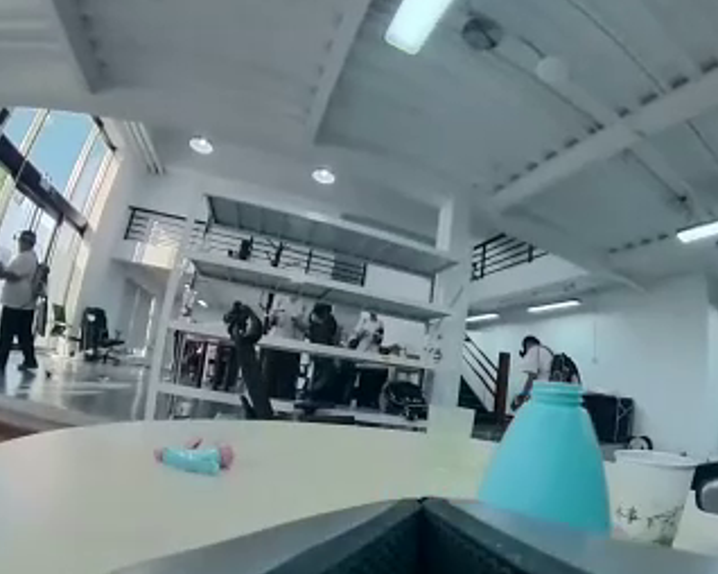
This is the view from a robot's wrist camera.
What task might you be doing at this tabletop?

Possibly picking up tabletop items

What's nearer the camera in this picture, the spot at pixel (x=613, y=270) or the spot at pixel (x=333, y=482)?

spot at pixel (x=333, y=482)

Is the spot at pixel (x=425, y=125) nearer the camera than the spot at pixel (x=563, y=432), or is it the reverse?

spot at pixel (x=563, y=432)

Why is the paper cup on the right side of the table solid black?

The cup isn't solid black; it is white with a dark printed design.

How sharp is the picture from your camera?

Somewhat blurry and low-resolution

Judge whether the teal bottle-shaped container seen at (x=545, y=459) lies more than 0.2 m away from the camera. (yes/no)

No.

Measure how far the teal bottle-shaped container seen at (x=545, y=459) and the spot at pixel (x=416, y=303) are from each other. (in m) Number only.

2.34

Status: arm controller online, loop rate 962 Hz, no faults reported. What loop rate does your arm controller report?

The arm controller reports a loop rate of 962 Hz.

